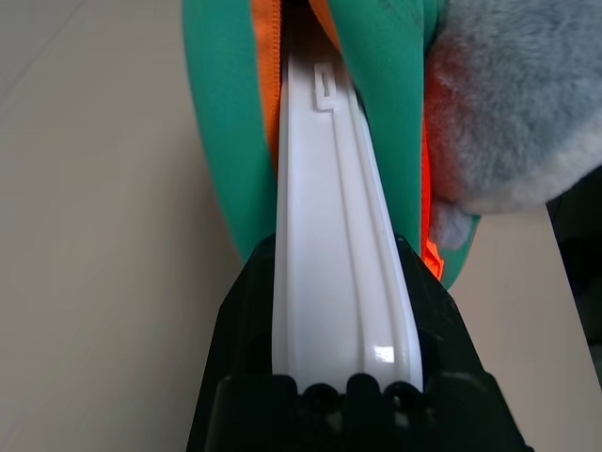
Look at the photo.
1. does the camera sit more than 200mm from the point at (404,116)
Options: No | Yes
No
2. Could you work out the distance between the point at (357,365) and the point at (390,74)?
Options: 78mm | 24mm | 13mm | 43mm
78mm
3. need distance the point at (353,149) to the point at (404,116)
Options: 61mm | 21mm | 36mm
21mm
